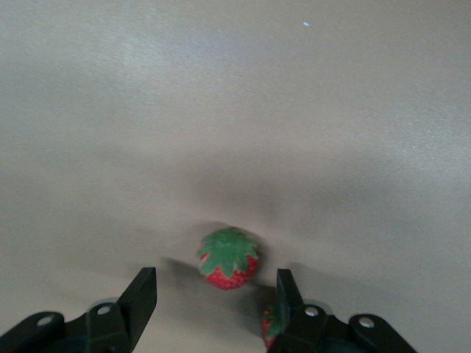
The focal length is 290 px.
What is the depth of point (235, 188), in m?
0.158
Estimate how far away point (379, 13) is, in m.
0.137
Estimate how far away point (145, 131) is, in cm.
15.4
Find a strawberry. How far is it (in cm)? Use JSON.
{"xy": [228, 257], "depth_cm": 14.0}
